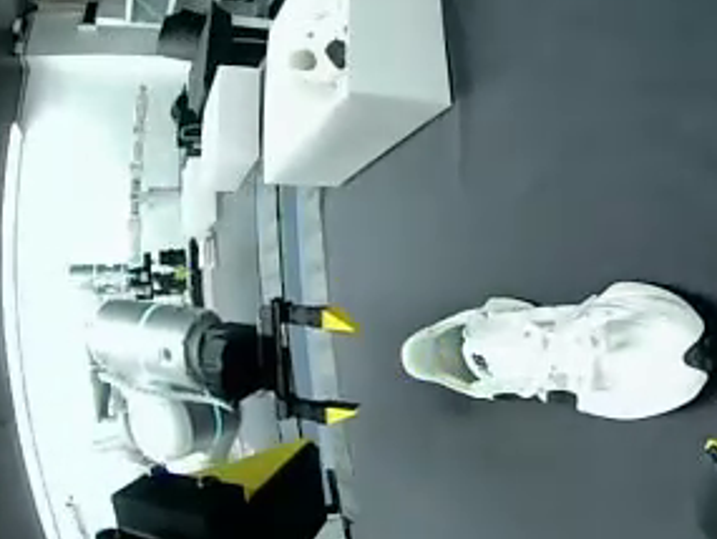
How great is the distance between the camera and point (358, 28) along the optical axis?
57.1 cm

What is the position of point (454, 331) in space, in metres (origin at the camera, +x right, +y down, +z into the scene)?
(0.093, 0.061, 0.510)

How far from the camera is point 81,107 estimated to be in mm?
4359

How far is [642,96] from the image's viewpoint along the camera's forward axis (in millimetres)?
365

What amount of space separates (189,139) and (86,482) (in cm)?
261.8

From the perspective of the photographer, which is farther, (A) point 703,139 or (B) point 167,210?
(B) point 167,210

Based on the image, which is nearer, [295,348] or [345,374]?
[345,374]

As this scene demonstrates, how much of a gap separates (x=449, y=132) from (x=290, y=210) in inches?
29.45

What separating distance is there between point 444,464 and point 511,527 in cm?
15.1

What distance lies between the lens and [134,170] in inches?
153.09

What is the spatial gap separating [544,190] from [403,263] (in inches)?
11.72

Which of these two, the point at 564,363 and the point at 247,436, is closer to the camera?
the point at 564,363

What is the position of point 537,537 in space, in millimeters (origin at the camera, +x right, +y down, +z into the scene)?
(182, 305, 515)

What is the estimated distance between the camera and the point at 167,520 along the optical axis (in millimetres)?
77

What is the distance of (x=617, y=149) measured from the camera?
395 mm

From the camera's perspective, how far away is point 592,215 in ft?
1.396

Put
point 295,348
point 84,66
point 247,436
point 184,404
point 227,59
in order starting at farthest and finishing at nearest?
point 84,66 > point 227,59 > point 247,436 > point 295,348 > point 184,404

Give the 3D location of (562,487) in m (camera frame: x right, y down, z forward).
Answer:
(0.195, 0.225, 0.475)

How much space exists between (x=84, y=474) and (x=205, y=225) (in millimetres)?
2255

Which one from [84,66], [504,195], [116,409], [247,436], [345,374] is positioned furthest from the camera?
[84,66]

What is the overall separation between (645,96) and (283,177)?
613mm

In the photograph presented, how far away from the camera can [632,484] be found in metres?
0.392

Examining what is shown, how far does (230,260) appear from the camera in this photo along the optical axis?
2.117m
